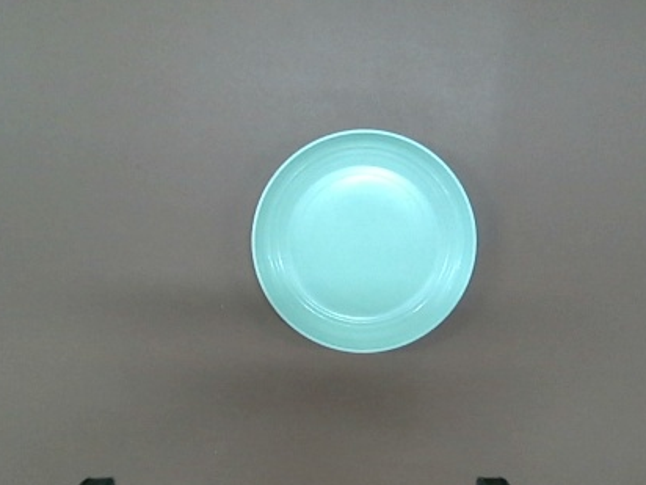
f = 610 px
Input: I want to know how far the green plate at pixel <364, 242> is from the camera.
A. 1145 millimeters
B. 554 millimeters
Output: B
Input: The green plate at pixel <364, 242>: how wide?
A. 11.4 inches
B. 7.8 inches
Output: B
